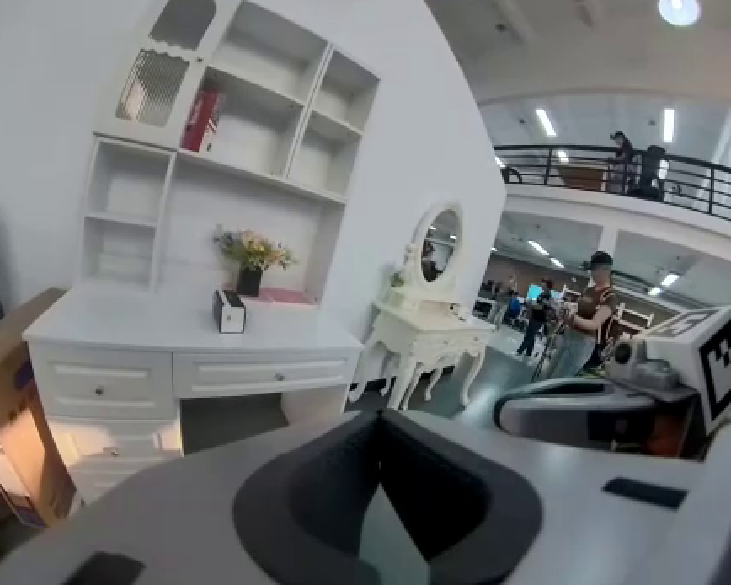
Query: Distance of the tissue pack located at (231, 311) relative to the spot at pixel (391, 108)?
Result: ~1.42 meters
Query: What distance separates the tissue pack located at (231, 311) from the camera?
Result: ~0.71 meters
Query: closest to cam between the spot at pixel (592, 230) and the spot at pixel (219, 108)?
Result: The spot at pixel (219, 108)
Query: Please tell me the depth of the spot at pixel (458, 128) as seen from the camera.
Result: ~1.70 meters
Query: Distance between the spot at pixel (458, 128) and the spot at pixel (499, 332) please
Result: ~3.70 meters
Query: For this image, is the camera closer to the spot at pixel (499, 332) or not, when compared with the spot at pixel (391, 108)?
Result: Nope
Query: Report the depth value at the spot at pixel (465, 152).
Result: ~1.82 meters
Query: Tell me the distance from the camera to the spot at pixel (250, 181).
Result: ~1.06 meters
